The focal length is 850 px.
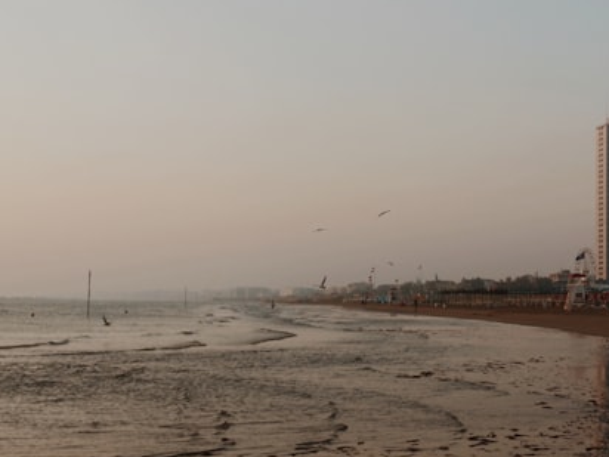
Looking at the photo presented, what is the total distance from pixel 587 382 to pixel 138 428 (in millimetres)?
17135

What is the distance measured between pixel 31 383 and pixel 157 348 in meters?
22.9

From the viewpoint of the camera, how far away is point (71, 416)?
70.1ft

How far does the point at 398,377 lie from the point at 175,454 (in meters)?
17.0

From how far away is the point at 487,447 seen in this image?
16061mm

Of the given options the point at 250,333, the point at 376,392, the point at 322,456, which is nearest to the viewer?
the point at 322,456

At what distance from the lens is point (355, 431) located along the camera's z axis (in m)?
18.5

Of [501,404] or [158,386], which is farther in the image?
[158,386]

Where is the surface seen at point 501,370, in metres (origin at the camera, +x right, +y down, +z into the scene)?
(8.32, 6.02, 34.83)

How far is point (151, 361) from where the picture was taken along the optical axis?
40.7 metres

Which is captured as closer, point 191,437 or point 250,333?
point 191,437

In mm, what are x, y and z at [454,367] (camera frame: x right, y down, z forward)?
(6591, 6143, 36385)

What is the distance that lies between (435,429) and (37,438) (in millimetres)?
8539

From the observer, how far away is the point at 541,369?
35.4m

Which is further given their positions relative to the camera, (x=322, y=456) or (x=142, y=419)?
(x=142, y=419)

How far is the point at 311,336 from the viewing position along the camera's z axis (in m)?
69.1

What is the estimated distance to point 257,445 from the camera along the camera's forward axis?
16.7 m

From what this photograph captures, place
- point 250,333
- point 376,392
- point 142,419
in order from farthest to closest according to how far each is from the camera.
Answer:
point 250,333
point 376,392
point 142,419

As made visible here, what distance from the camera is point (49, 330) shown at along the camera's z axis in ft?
260

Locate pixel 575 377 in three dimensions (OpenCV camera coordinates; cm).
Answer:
(1029, 570, 3114)

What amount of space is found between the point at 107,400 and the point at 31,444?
7744 millimetres

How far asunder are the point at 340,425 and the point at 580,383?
1290 centimetres

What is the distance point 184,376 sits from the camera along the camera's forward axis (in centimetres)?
3274
